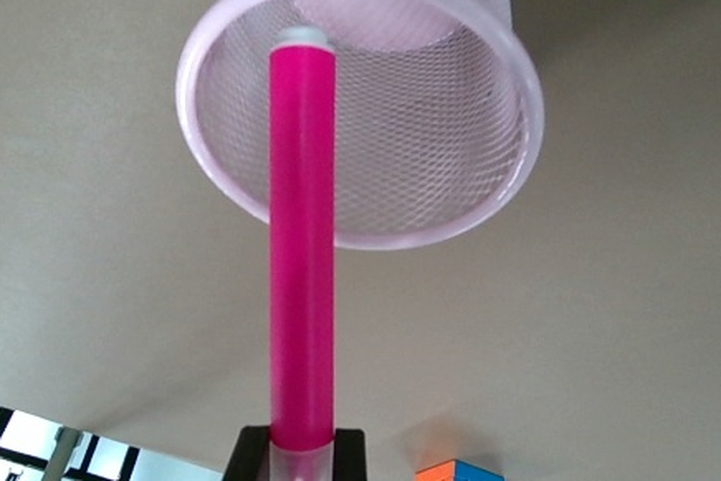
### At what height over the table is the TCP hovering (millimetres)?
152mm

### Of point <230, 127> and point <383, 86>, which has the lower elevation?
Point <383, 86>

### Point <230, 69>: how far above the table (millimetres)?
72mm

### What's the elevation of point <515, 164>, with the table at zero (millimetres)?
79mm

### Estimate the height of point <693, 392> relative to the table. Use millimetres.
0mm

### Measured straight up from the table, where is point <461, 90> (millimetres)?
36mm

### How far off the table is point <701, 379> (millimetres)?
0mm

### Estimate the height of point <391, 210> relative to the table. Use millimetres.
79mm

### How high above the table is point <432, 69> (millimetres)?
22mm

